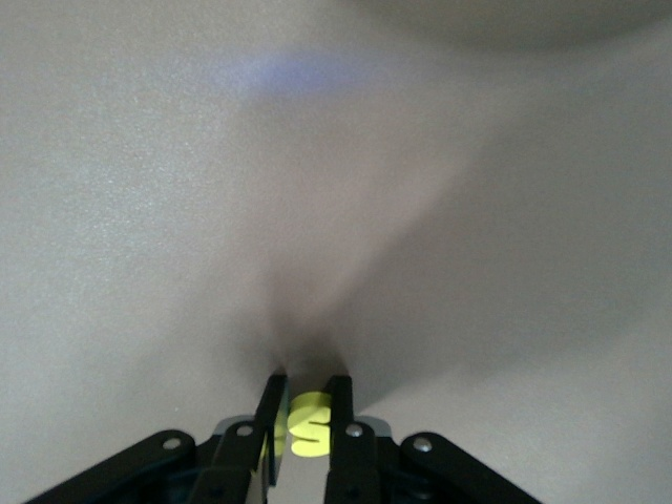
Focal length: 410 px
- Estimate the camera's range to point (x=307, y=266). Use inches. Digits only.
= 5.7
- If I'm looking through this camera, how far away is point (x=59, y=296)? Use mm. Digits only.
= 147
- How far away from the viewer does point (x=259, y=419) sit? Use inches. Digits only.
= 5.0
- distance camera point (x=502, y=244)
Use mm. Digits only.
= 142
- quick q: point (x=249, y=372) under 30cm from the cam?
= Yes.
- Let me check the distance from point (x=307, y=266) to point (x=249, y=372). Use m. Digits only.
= 0.050
